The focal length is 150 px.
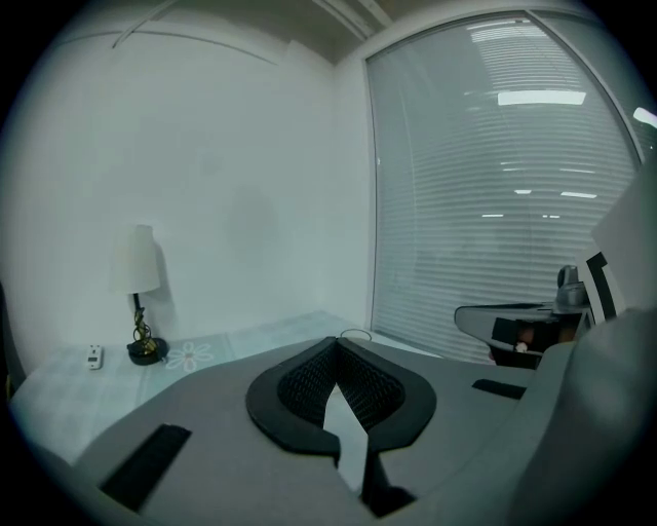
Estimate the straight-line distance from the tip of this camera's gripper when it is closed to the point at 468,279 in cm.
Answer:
48.9

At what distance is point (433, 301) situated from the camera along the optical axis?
0.46 metres

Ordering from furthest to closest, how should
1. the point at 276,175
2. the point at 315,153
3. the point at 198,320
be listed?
the point at 315,153 > the point at 276,175 > the point at 198,320

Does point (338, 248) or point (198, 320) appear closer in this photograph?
point (198, 320)

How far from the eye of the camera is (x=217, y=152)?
1.364 feet

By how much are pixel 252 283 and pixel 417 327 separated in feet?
2.10

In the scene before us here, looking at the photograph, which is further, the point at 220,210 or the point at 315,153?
the point at 315,153

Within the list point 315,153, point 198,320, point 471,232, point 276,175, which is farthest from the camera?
point 315,153

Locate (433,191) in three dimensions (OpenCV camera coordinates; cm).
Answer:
(34.8, -24.2, 44.4)

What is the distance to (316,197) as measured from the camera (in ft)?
2.41

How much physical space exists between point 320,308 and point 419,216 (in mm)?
631

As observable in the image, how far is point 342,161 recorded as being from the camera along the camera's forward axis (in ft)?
2.28

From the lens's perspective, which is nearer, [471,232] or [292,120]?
[471,232]

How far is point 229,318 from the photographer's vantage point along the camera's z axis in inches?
19.74

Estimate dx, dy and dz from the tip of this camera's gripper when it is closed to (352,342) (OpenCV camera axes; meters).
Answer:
(0.007, 0.001, -0.012)

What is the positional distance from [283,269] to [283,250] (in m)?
0.08

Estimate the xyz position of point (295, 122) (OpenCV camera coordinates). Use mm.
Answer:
(-178, -691, 601)

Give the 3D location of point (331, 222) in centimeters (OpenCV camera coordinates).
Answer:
(-0.1, -20.0, 75.4)

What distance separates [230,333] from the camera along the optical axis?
1.608 feet

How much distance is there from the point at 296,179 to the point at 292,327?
64.9 centimetres

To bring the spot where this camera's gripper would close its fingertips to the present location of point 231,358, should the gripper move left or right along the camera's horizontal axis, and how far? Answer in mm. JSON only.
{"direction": "left", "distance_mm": 296}

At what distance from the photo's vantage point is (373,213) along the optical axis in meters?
0.60

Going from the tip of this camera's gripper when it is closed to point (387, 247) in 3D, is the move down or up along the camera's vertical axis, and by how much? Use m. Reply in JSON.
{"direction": "up", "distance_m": 0.114}

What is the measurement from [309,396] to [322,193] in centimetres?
81.3

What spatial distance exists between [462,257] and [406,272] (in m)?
0.20

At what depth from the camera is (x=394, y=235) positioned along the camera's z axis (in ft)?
1.84

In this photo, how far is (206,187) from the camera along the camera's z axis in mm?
418
